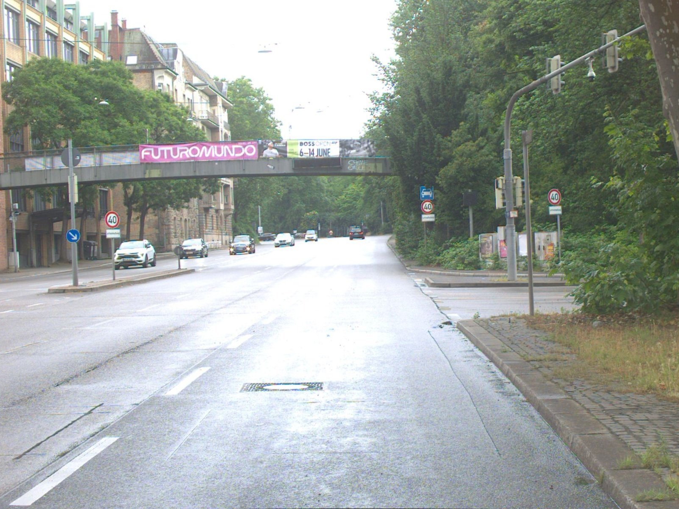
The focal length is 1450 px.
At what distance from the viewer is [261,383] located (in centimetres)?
1518

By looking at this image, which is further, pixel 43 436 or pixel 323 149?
pixel 323 149

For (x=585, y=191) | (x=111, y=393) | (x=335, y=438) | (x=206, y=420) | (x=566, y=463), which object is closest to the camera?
(x=566, y=463)

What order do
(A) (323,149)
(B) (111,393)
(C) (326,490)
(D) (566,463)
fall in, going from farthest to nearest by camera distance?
(A) (323,149), (B) (111,393), (D) (566,463), (C) (326,490)

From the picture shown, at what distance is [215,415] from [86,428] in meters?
1.13

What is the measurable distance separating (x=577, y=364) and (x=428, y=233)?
183 feet

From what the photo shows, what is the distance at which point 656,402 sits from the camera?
1171 cm

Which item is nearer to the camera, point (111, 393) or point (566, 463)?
point (566, 463)

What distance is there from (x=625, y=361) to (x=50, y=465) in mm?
6861

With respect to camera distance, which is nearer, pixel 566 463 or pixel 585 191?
pixel 566 463

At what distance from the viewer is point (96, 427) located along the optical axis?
38.7ft

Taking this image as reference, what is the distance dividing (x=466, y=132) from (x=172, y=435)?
170ft

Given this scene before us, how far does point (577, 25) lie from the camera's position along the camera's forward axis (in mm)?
54356

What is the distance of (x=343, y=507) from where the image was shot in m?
8.28

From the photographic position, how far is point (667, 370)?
45.5 feet

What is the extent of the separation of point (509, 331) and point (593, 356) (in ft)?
14.7

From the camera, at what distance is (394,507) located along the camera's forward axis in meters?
8.22

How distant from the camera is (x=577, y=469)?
9.43 m

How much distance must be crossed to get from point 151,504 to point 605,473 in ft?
9.02

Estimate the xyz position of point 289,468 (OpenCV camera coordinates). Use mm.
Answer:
(-329, 1400, 9590)

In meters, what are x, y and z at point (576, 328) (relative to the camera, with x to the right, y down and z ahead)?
(3.36, 1.05, 20.57)

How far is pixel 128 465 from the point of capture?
9716mm

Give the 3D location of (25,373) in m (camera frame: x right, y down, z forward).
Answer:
(-3.62, 1.36, 16.84)
